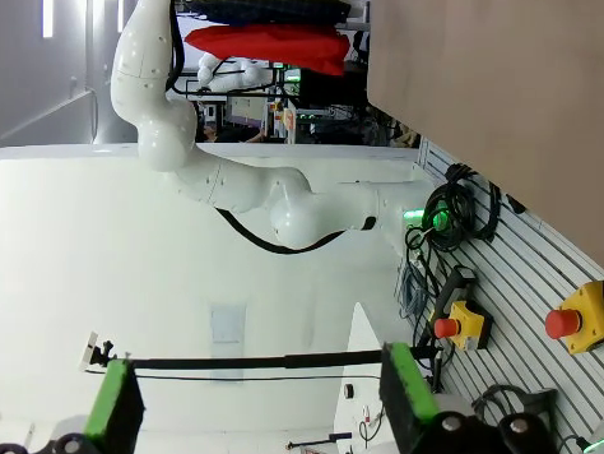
Given the surface at x=105, y=167 and the surface at x=258, y=343, the farther one from the lens is the surface at x=258, y=343.
In this image, the depth of the surface at x=207, y=329 is roughly 213 centimeters.
Going straight from the surface at x=258, y=343 to the surface at x=105, y=167 covers 111 centimeters.
Comparing how far the surface at x=330, y=65 and the surface at x=79, y=60 are from the camera, the farther is the surface at x=79, y=60.
The image puts the surface at x=37, y=160 at a depth of 173 centimeters.
Along the camera's viewing axis, the surface at x=551, y=45 is 45 centimeters out.
